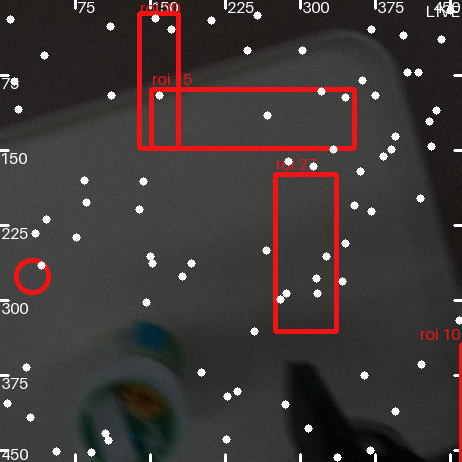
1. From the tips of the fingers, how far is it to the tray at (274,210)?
17.7 cm.
